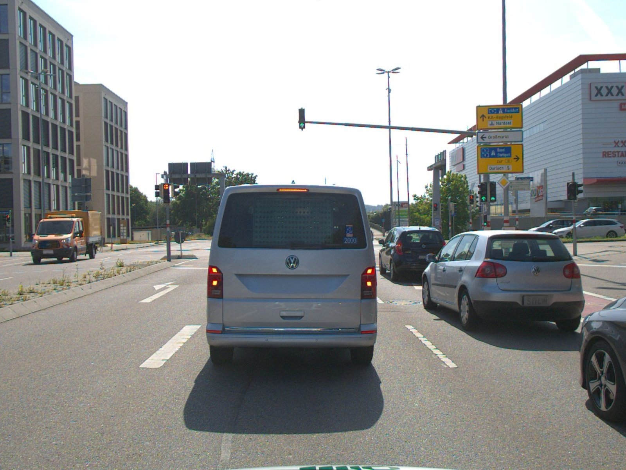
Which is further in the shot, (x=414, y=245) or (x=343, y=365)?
(x=414, y=245)

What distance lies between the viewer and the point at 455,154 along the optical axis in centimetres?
2763

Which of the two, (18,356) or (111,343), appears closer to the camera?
(18,356)

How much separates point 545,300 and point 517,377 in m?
2.70

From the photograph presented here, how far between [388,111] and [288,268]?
49.5 meters

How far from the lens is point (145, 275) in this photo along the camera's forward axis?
19.5 metres

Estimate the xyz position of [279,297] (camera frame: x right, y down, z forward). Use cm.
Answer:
(-34, 60, 643)

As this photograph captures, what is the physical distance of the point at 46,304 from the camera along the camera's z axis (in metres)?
12.0

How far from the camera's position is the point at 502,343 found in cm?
853

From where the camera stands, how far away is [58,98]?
257 ft

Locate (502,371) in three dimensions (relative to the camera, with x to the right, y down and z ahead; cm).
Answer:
(205, 141, 684)

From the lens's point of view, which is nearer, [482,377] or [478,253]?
[482,377]

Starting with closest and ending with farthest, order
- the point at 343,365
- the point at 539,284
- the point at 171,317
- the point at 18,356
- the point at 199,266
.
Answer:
the point at 343,365, the point at 18,356, the point at 539,284, the point at 171,317, the point at 199,266

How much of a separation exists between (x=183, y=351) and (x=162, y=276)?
39.5ft

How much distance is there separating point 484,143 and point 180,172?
105 feet

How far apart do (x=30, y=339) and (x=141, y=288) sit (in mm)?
7196

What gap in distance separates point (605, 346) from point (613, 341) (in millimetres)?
176

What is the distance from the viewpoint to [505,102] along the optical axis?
2876cm

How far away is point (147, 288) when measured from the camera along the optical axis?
16087 mm

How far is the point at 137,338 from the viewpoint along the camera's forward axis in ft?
28.8

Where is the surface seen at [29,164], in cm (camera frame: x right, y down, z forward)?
(-3134, -744, 6998)

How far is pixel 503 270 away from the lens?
9.10 metres

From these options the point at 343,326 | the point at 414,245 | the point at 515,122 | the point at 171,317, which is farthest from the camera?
the point at 515,122
